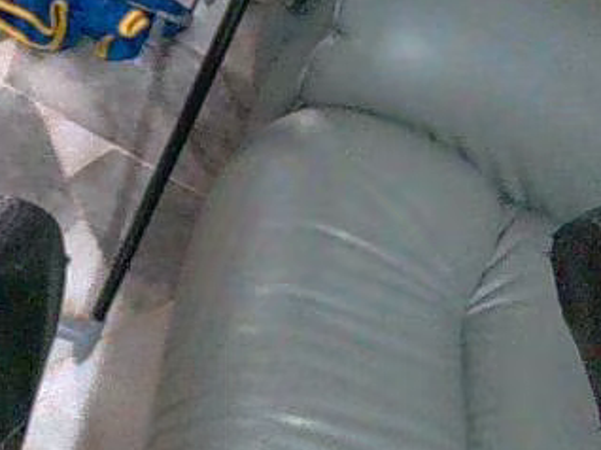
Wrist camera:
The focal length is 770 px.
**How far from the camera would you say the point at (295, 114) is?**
59 cm

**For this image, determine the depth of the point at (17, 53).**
105 cm

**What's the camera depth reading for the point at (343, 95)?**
60 cm

